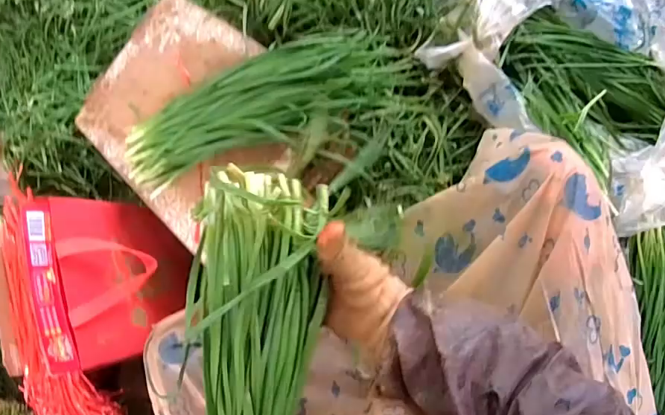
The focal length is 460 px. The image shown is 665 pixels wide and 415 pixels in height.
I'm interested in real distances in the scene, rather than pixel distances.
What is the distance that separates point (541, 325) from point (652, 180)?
365 mm

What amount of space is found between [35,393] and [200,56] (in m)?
0.62

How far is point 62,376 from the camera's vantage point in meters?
0.55

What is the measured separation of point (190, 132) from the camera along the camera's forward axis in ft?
2.16

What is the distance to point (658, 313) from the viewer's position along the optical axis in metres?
0.53

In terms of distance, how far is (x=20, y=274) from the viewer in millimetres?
596

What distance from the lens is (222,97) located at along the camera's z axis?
0.65m

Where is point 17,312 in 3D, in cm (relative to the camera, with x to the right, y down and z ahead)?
(-49.5, 15.2, 58.4)

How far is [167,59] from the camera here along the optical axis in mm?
734

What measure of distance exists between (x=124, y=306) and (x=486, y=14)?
776mm

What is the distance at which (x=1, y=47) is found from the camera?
3.724 feet

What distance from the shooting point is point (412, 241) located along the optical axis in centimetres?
50.5

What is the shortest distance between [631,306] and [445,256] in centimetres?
22.0

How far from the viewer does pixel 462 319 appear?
36.5 cm

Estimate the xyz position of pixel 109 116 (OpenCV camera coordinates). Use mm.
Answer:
(-397, -181, 758)

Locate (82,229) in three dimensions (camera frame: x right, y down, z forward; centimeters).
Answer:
(-39.4, 2.5, 65.0)

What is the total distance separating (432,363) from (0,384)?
3.091 ft
